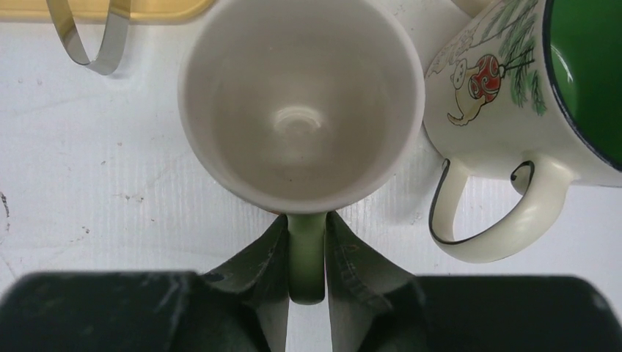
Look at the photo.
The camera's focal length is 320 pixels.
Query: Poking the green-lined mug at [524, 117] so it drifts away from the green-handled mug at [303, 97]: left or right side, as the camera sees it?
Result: left
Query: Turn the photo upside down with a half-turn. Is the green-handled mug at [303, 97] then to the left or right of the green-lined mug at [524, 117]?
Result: right
